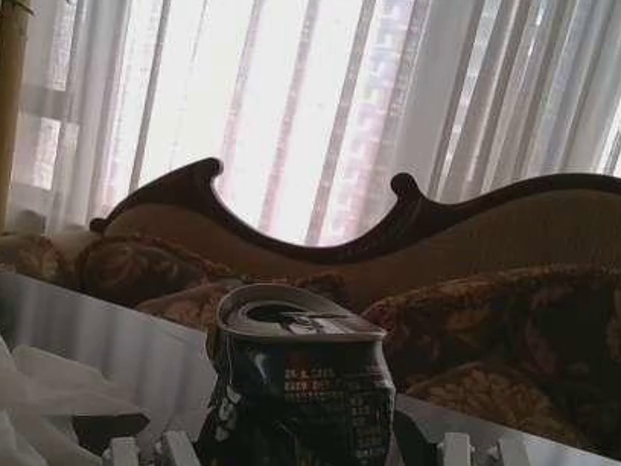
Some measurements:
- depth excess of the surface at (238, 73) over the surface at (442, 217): 2.2 ft
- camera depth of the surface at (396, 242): 5.3 ft
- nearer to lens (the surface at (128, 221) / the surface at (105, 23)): the surface at (128, 221)
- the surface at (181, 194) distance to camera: 5.7 ft
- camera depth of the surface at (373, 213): 7.3 ft
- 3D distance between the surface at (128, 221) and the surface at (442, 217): 2.9 ft
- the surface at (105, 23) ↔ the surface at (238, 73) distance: 2.0 ft
